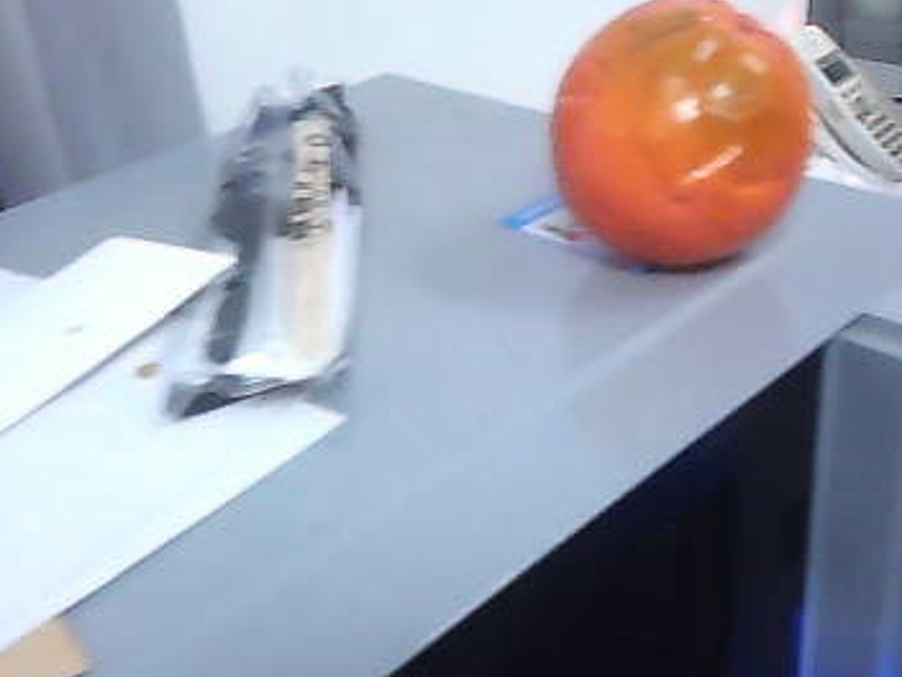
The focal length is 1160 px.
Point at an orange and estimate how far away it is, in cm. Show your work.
Position in the image: (680, 129)
Edges: (552, 132), (811, 132)
Apparent size = 811 − 552 = 259 px
Actual size ≈ 7.3 cm
Depth = focal length × actual size / apparent size = 1160 × 7.3 / 259 = 32.7 cm
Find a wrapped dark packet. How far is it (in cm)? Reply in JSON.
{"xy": [272, 244], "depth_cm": 36.8}
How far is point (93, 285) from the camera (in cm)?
35.7
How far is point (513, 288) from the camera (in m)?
0.351
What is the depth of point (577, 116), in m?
0.325
